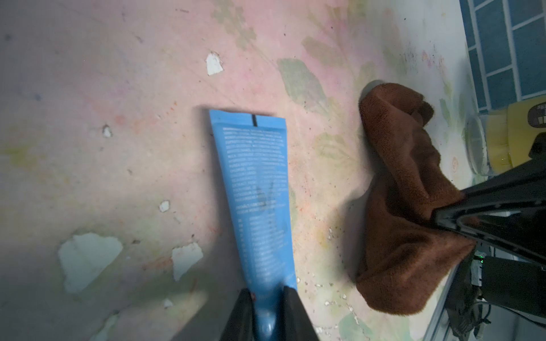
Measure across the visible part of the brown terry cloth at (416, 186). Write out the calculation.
Actual size ≈ 17.3 cm
Endpoints: (415, 313), (418, 93)
Size in pixels = sqrt((418 - 415)^2 + (313 - 93)^2) = 220 px
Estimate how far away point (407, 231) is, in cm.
13.7
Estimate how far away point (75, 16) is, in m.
0.074
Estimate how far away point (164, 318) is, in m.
0.084
